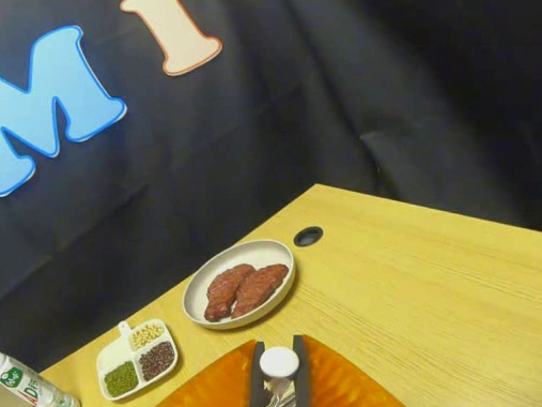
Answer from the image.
How far does the point at column 65, row 110 lie from the point of view of this shot?
[a] 63 cm
[b] 30 cm
Answer:
a
Depth comparison between the wooden table at column 499, row 341 and the bottle at column 27, row 381: which is farther?
[a] the bottle
[b] the wooden table
Answer:
a
Kindly provide the distance between the point at column 65, row 110 and the bottle at column 27, row 381.
[a] 60 cm
[b] 34 cm
Answer:
a
depth from camera for the point at column 406, row 131
[a] 44 cm
[b] 24 cm
[c] 79 cm
[d] 141 cm
Answer:
c
I'd like the distance from the camera to the point at column 43, row 363.
[a] 6 cm
[b] 60 cm
[c] 28 cm
[d] 13 cm
Answer:
b
how far the wooden table at column 499, row 341 from the point at column 43, row 363
[a] 86 cm
[b] 42 cm
[c] 60 cm
[d] 124 cm
Answer:
a
